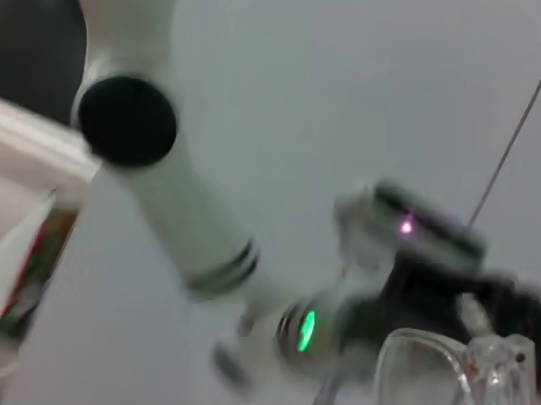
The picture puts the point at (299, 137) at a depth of 72.4 cm.
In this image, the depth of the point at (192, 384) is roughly 74.4 cm.
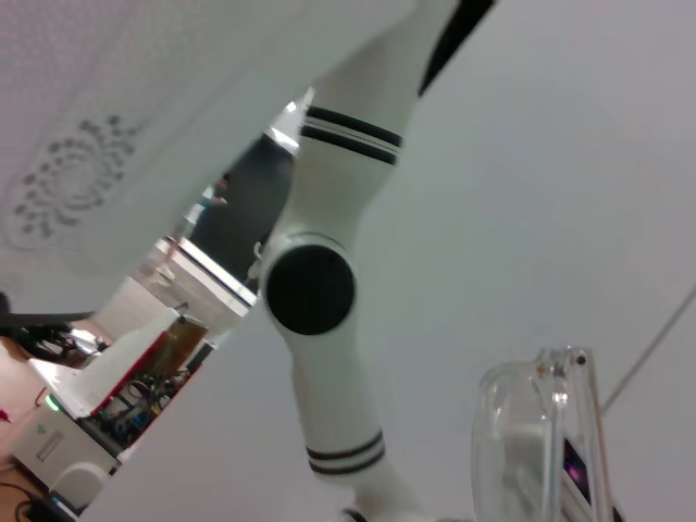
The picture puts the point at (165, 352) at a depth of 193.5 cm.
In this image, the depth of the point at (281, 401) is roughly 75.8 cm.
